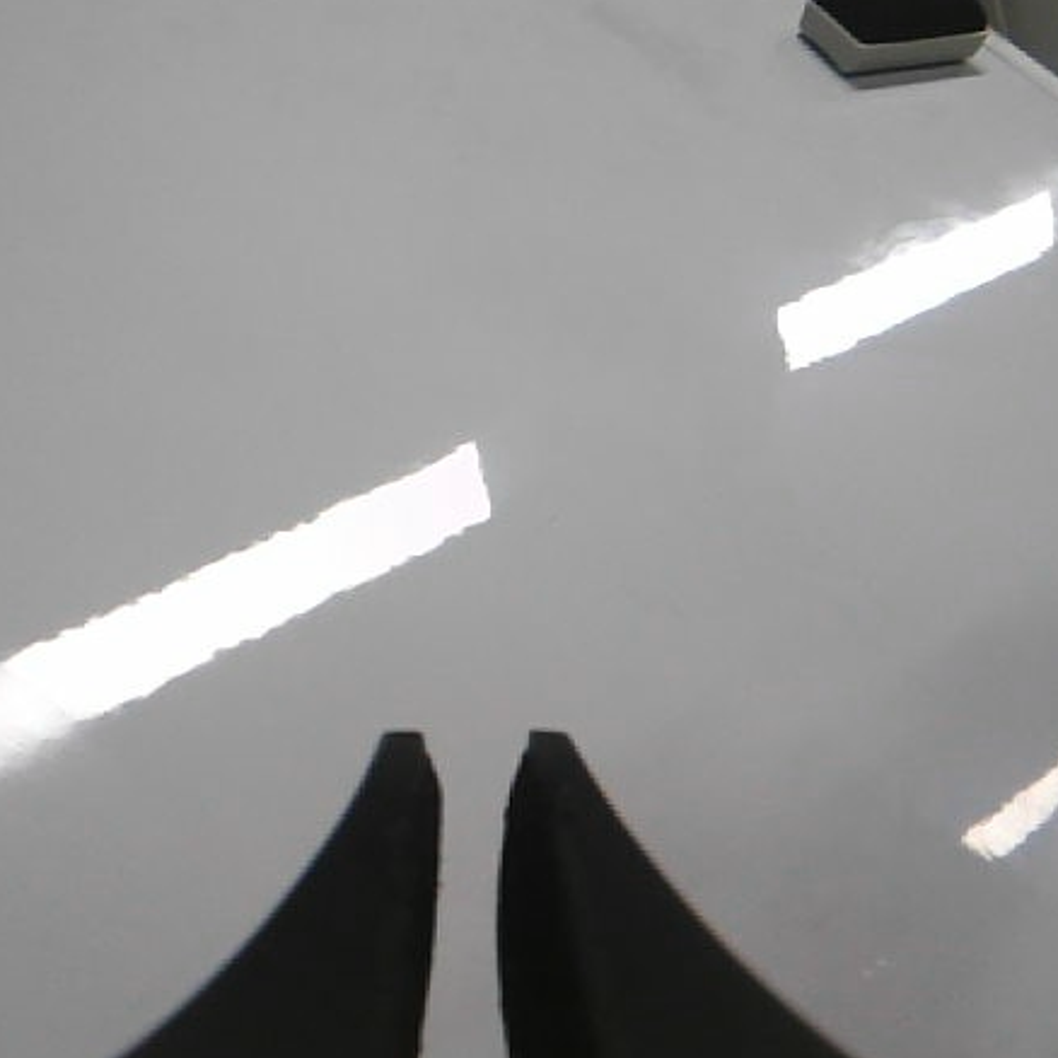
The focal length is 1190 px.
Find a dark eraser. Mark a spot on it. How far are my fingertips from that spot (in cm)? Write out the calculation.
Where the fingertips would meet: pixel (468, 817), depth ≈ 11.6 cm
Dark eraser: pixel (887, 20), depth ≈ 67.7 cm
Ahead = object depth − fingertip depth = 67.7 − 11.6 = 56.1 cm
Right of the fingertips ≈ 23.4 cm
Down from the fingertips ≈ -29.1 cm
Total distance = √(ahead² + right² + down²) = √(56.1² + 23.4² + (-29.1)²) = 67.4 cm
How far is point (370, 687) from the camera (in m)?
0.38
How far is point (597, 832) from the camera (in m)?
0.09
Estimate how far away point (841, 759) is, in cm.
39.0
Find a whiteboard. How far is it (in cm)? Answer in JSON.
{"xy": [305, 264], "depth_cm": 49.8}
